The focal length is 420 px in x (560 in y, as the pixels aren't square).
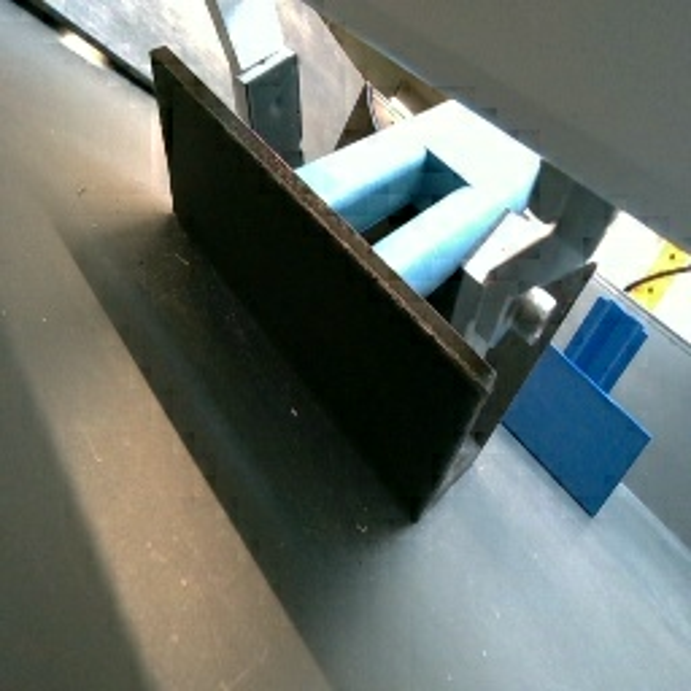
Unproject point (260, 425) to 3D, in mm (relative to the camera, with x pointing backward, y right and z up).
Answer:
(-96, -18, -14)

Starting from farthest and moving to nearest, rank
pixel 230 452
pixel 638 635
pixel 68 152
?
pixel 638 635 → pixel 68 152 → pixel 230 452

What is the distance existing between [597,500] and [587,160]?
0.784 ft

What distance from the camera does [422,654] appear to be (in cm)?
7.7

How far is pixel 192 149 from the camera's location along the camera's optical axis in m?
0.126

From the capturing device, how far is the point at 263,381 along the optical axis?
112mm

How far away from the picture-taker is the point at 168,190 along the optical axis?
17.6 centimetres

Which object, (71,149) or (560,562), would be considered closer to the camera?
(71,149)

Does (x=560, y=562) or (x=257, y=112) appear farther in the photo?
(x=560, y=562)

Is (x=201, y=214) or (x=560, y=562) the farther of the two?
(x=560, y=562)

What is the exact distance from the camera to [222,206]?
0.124m

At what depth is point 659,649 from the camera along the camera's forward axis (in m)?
0.165

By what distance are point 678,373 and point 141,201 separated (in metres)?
0.585

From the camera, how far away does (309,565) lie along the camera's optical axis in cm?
7.5

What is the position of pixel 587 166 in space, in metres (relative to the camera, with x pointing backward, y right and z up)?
(-0.068, 0.041, 0.022)

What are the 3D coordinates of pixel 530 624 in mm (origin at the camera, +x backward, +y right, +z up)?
(-112, 52, -56)

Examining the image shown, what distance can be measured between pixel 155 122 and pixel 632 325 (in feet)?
1.186

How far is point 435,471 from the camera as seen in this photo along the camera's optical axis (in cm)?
9.6

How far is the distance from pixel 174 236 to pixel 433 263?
8.7cm

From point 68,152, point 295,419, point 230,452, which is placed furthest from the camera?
point 68,152

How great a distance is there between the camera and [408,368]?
0.294 ft

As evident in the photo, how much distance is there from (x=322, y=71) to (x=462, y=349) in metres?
0.523

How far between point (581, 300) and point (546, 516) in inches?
16.69
